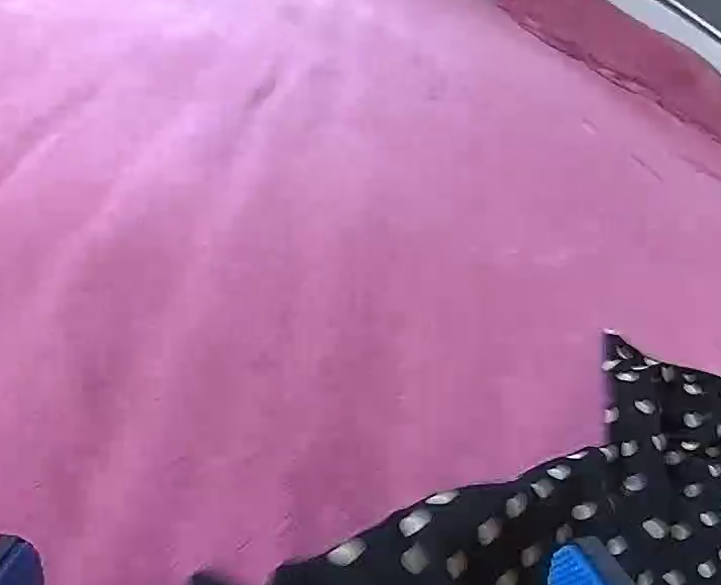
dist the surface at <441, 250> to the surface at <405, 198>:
49 millimeters.
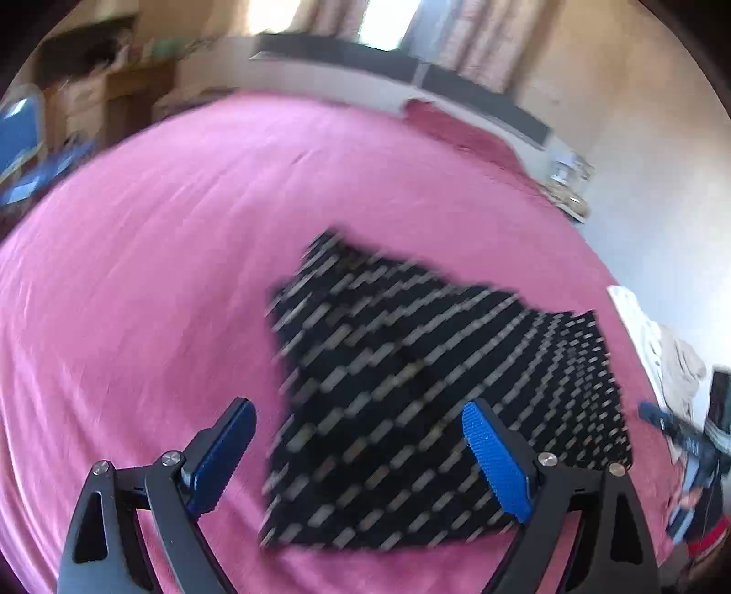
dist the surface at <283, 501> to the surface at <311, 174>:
407 millimeters.
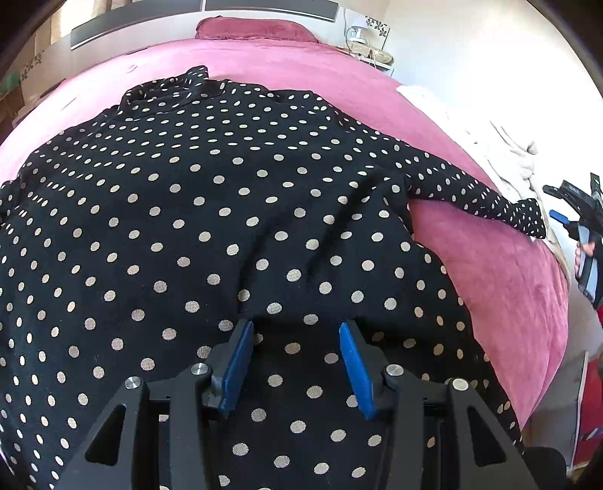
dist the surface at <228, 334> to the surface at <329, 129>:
225 millimeters.
